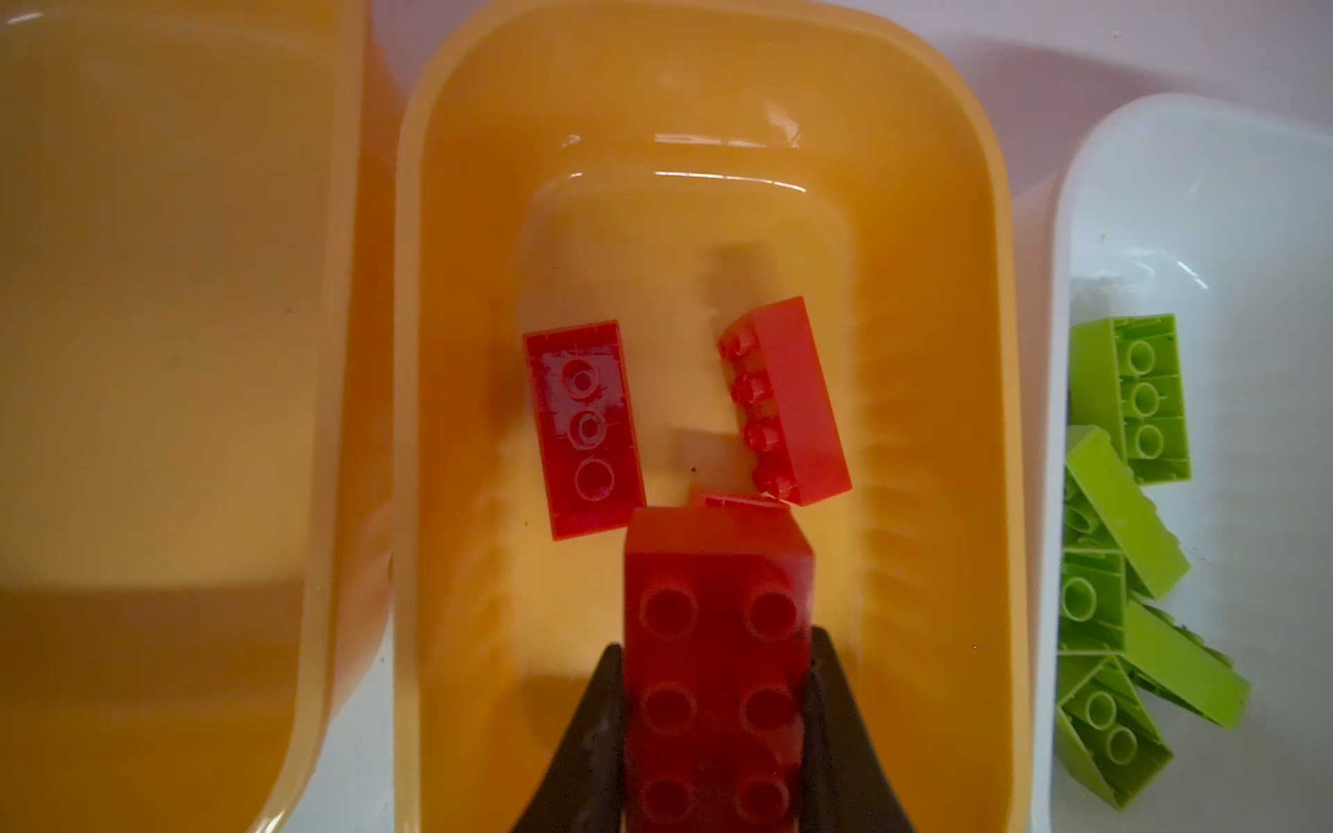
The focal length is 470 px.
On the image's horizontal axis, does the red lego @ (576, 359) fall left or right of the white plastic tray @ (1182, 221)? Left.
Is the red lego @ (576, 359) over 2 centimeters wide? Yep.
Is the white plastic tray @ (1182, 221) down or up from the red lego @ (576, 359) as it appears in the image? Up.
